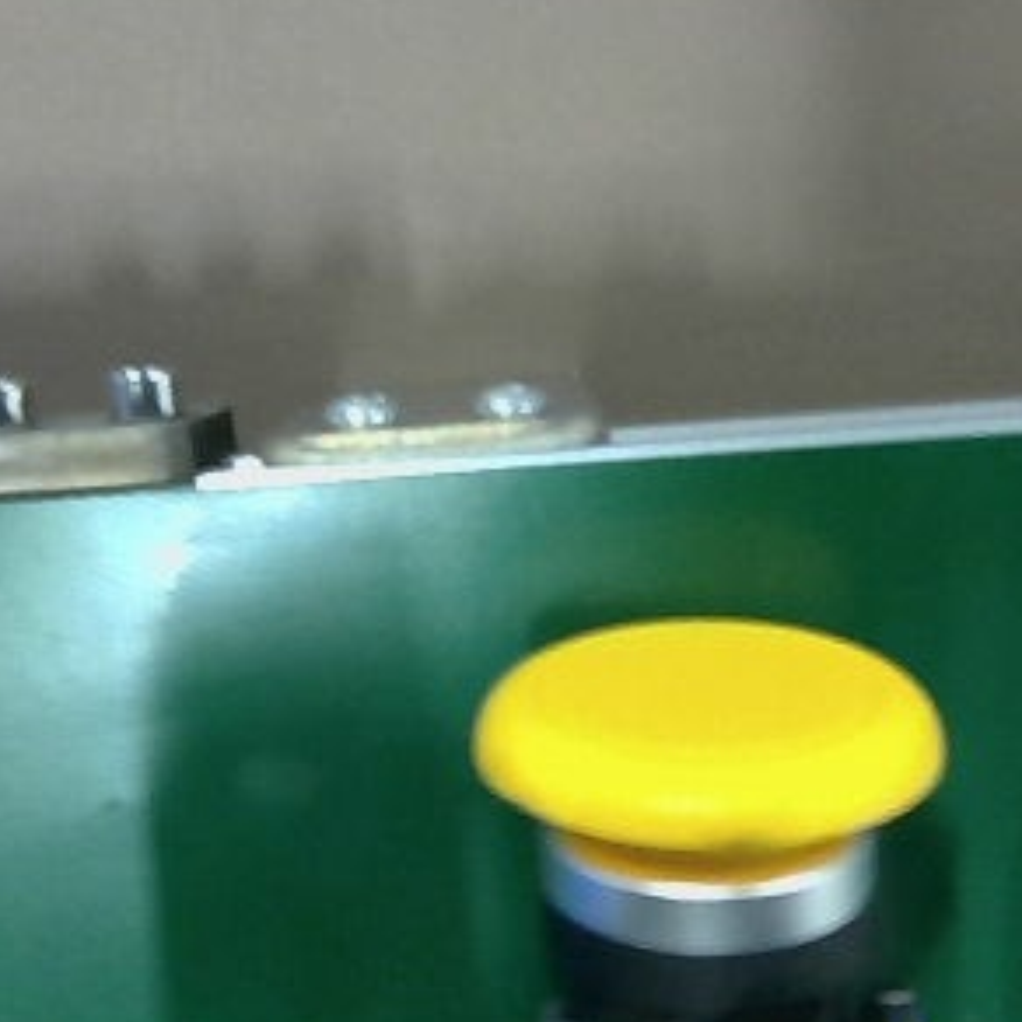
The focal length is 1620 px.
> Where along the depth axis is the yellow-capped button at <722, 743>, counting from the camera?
about 13.9cm
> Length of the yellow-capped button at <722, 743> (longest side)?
about 4.3cm
